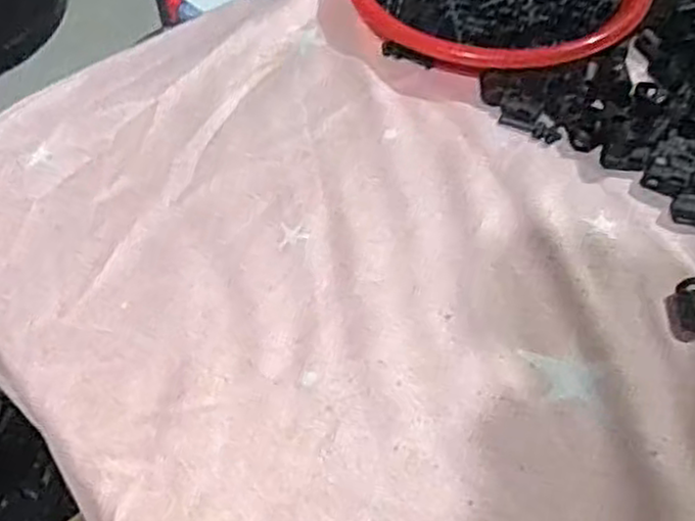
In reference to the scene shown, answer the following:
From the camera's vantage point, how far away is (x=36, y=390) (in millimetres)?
288

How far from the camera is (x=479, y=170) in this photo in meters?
0.353

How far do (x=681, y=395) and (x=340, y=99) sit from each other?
0.681ft

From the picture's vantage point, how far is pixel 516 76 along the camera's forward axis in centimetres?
38.0

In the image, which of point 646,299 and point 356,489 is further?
point 646,299

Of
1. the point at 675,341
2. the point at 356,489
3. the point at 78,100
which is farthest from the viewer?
the point at 78,100

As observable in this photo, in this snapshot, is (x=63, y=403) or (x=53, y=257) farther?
(x=53, y=257)

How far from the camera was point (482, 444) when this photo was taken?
0.277 meters

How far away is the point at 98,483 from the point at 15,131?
18.5 centimetres

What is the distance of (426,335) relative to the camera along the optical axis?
303 millimetres

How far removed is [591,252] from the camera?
32.6 centimetres

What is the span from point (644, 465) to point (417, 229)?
12.9cm

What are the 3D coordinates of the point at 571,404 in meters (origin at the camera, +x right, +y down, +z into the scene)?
(0.083, 0.053, 0.286)

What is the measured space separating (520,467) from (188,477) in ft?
0.386

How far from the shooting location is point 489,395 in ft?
0.947

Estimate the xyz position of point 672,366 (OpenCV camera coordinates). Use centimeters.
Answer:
(12.3, 4.0, 29.3)

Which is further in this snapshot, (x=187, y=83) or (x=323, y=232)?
(x=187, y=83)

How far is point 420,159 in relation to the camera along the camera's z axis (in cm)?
35.7

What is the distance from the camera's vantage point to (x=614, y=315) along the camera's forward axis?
308mm

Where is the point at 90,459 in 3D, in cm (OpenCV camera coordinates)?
(-9.3, 7.2, 27.1)

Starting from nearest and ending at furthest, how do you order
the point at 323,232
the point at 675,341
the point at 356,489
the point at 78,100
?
the point at 356,489
the point at 675,341
the point at 323,232
the point at 78,100

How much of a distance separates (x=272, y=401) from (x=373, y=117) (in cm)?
15.8

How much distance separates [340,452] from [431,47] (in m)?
0.218
